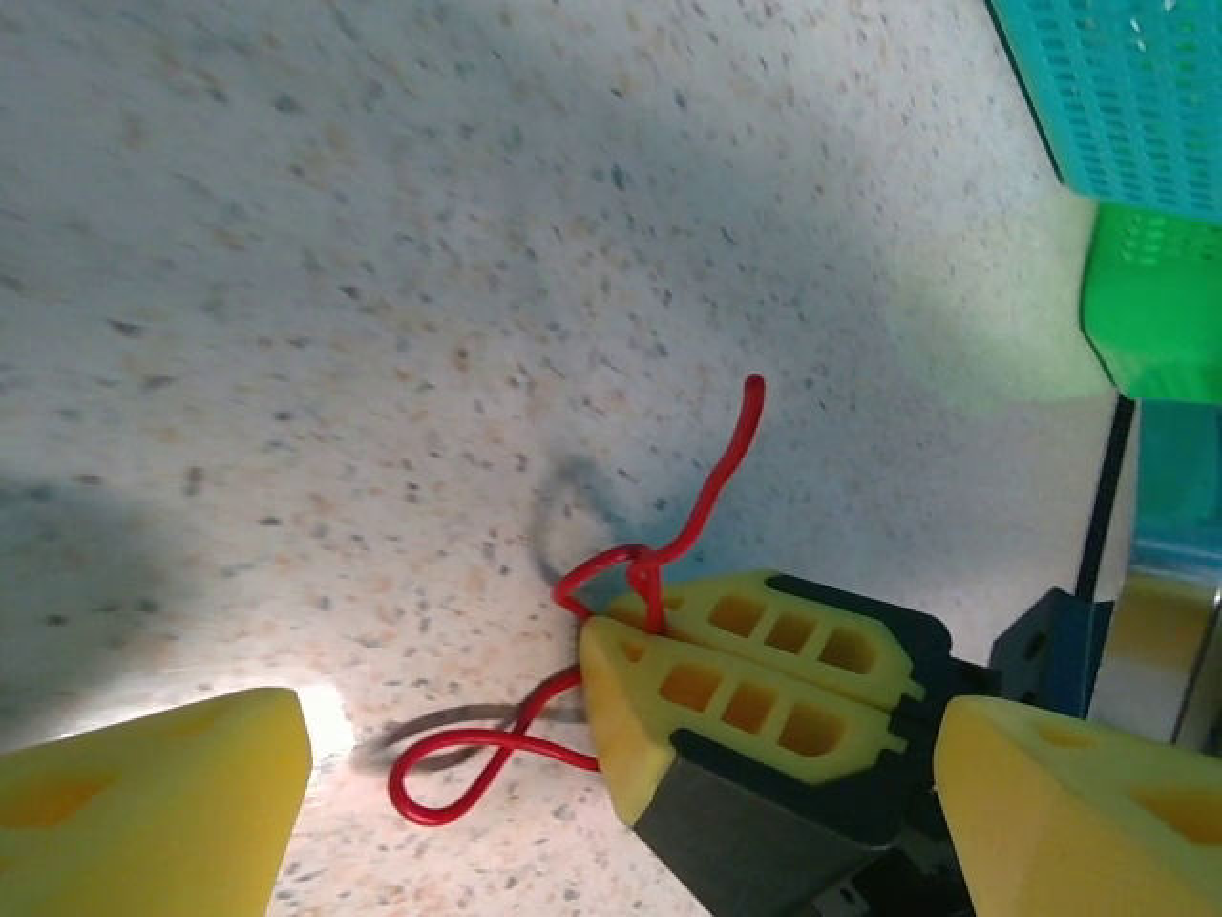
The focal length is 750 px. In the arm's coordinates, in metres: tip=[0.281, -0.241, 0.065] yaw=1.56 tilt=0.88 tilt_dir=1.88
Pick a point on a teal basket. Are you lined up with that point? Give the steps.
Teal basket: at (1121, 75)
Where the gripper would land if lowered vertically: (388, 610)
Gap right in the image ≈ 0.273 m
Gap up in the image ≈ 0.127 m
Image right, in the arm's axes = (cos(yaw), sin(yaw)) = (cos(1.56), sin(1.56)) = (0.011, 1.000)
Image up, in the arm's axes = (-sin(yaw), cos(yaw)) = (-1.000, 0.011)
Move = gap right × image right + gap up × image up = 0.273 × (0.011, 1.000) + 0.127 × (-1.000, 0.011) = (-0.124, 0.274) m
New position = tip + move = (0.281, -0.241) + (-0.124, 0.274) = (0.157, 0.033) m
Distance to move = √((-0.124)² + 0.274²) = 0.301 m
Lined up (within 0.02 m)? 0.301 ≥ 0.02, so no
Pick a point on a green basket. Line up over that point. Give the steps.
Green basket: at (1152, 285)
Where the gripper would land if lowered vertically: (388, 610)
Gap right in the image ≈ 0.439 m
Gap up in the image ≈ 0.054 m
Image right, in the arm's axes = (cos(yaw), sin(yaw)) = (cos(1.56), sin(1.56)) = (0.011, 1.000)
Image up, in the arm's axes = (-sin(yaw), cos(yaw)) = (-1.000, 0.011)
Move = gap right × image right + gap up × image up = 0.439 × (0.011, 1.000) + 0.054 × (-1.000, 0.011) = (-0.049, 0.440) m
New position = tip + move = (0.281, -0.241) + (-0.049, 0.440) = (0.232, 0.199) m
Distance to move = √((-0.049)² + 0.440²) = 0.443 m
Already lined up (within 0.02 m)? 0.443 ≥ 0.02, so no
